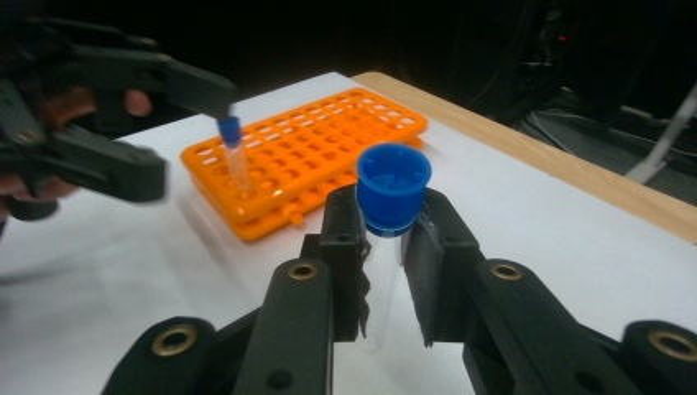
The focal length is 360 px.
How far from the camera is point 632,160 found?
1.496 metres

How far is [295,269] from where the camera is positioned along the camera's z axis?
71 mm

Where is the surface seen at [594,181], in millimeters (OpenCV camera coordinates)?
(293, -19, 419)

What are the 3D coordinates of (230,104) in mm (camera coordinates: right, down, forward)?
(-74, -60, 228)

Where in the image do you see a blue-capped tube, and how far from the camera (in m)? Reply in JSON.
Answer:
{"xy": [392, 239], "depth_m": 0.088}

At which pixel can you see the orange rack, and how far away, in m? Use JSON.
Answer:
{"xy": [314, 157], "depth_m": 0.344}

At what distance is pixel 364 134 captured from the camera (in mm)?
376

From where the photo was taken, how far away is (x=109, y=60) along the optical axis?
0.635 feet

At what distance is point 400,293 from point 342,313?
21.3 cm

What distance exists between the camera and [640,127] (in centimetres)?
168.7

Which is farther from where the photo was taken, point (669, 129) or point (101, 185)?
point (669, 129)

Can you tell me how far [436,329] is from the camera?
3.22 inches

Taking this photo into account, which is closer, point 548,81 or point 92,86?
point 92,86

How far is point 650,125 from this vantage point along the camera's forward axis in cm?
169.4

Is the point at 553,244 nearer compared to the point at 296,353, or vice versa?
the point at 296,353

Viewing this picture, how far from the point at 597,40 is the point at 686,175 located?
2.208 feet

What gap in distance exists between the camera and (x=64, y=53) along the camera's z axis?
0.182 meters

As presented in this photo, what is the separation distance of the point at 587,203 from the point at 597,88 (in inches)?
60.61

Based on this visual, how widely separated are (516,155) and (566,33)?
1725mm
